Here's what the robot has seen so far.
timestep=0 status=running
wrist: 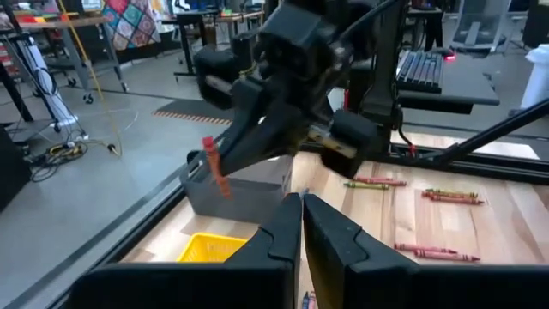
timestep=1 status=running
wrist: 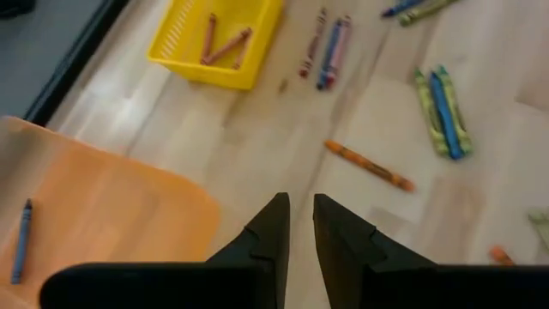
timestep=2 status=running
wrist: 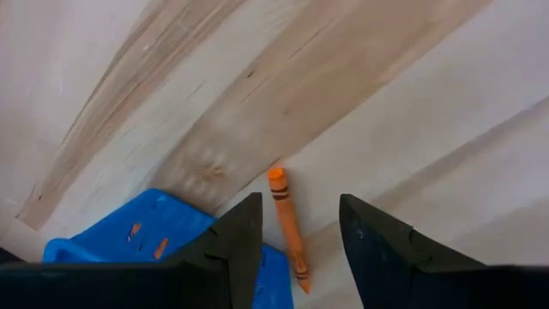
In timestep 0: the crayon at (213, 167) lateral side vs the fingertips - Left.
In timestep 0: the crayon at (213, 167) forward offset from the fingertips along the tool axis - 109 millimeters.
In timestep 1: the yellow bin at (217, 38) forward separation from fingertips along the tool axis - 276 millimeters.
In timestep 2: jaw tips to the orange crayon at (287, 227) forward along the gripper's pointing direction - 31 millimeters.
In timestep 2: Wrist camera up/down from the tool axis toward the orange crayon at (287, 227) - Down.
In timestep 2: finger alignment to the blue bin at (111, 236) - Left: 79 millimeters; down: 15 millimeters.
